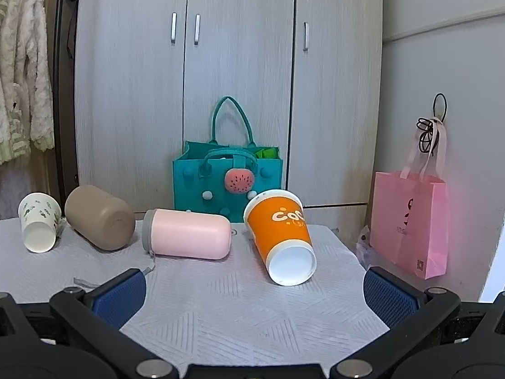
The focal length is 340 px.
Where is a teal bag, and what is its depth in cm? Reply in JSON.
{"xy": [202, 186], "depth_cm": 89.7}
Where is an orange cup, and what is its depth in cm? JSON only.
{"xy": [272, 216], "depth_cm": 44.1}
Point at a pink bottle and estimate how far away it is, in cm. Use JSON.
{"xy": [174, 233], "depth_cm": 42.4}
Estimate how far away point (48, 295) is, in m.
0.322
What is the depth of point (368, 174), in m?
1.241
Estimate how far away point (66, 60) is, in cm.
108.7
